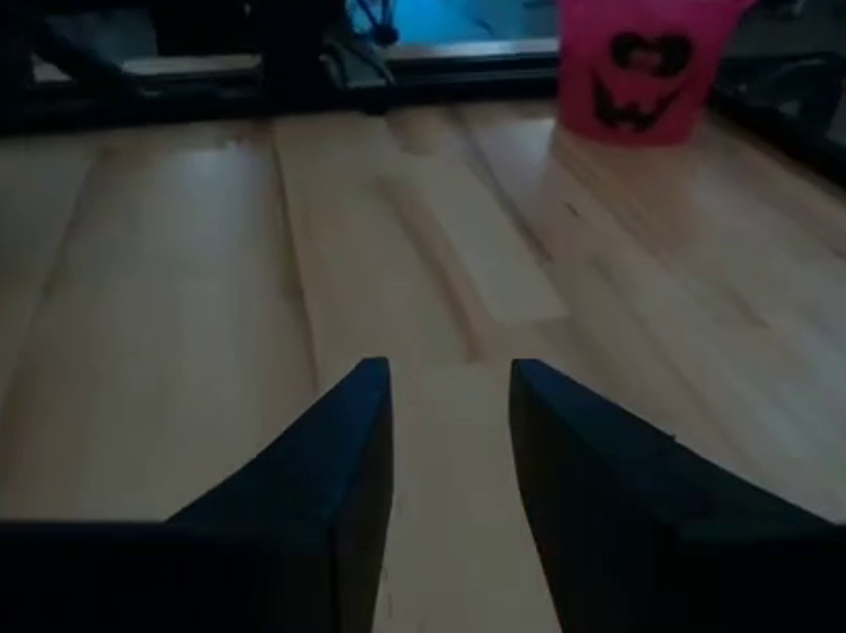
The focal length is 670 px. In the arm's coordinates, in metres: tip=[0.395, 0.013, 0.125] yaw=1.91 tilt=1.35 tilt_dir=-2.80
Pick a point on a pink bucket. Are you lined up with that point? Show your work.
Pink bucket: pixel (646, 34)
Going straight down, the gripper lands: below the image
Offset right in the image ≈ 0.167 m
Offset up in the image ≈ 0.413 m
Image right, in the arm's axes = (cos(yaw), sin(yaw)) = (cos(1.91), sin(1.91)) = (-0.333, 0.943)
Image up, in the arm's axes = (-sin(yaw), cos(yaw)) = (-0.943, -0.333)
Move = offset right · image right + offset up · image up = 0.167 · (-0.333, 0.943) + 0.413 · (-0.943, -0.333) = (-0.445, 0.020) m
Goal = tip + move = (0.395, 0.013) + (-0.445, 0.020) = (-0.050, 0.033) m
Length of the move = √((-0.445)² + 0.020²) = 0.445 m
Lined up (within 0.02 m)? 0.445 ≥ 0.02, so no
